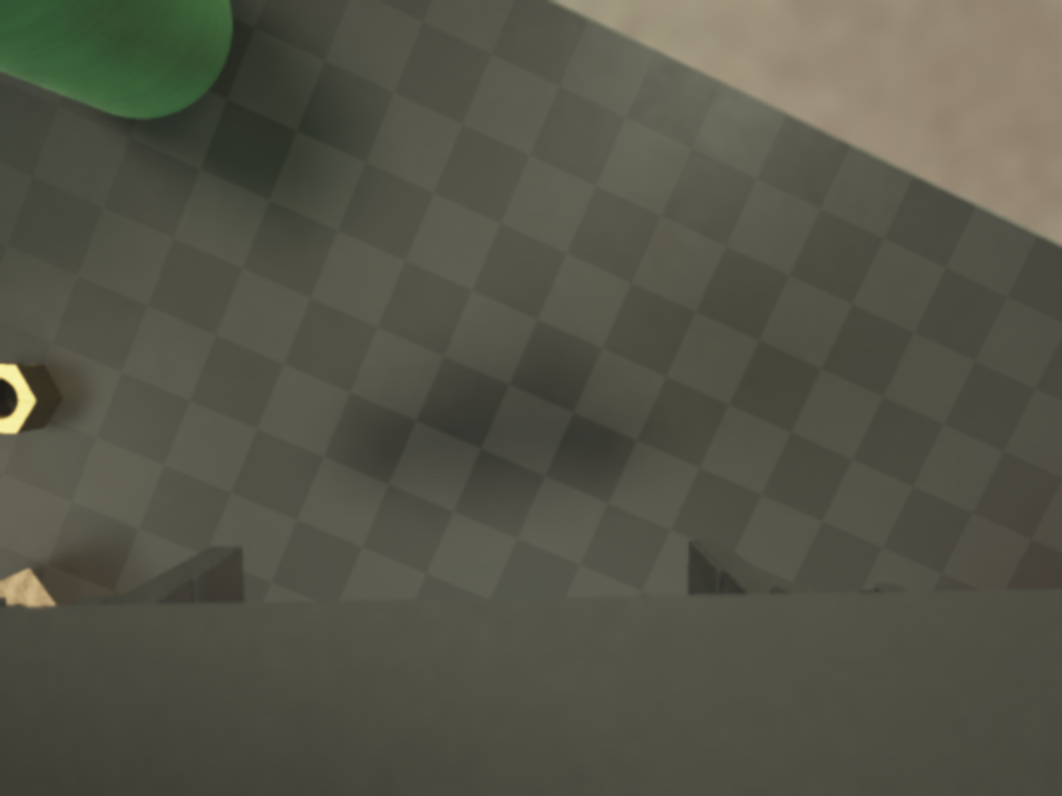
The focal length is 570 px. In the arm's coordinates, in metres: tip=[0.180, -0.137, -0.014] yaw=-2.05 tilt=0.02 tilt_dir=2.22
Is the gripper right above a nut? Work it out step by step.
Nut: at (32, 397)
Going straight down, the gripper lands at: (483, 505)
Offset right in the image ≈ -0.127 m
Offset up in the image ≈ 0.036 m
Image right, in the arm's axes = (cos(yaw), sin(yaw)) = (cos(-2.05), sin(-2.05)) = (-0.461, -0.887)
Image up, in the arm's axes = (-sin(yaw), cos(yaw)) = (0.887, -0.461)
Move = offset right × image right + offset up × image up = -0.127 × (-0.461, -0.887) + 0.036 × (0.887, -0.461) = (0.090, 0.096) m
Goal = tip + move = (0.180, -0.137) + (0.090, 0.096) = (0.270, -0.041) m
Distance to move = √(0.090² + 0.096²) = 0.132 m
Lined up (within 0.02 m)? 0.132 ≥ 0.02, so no
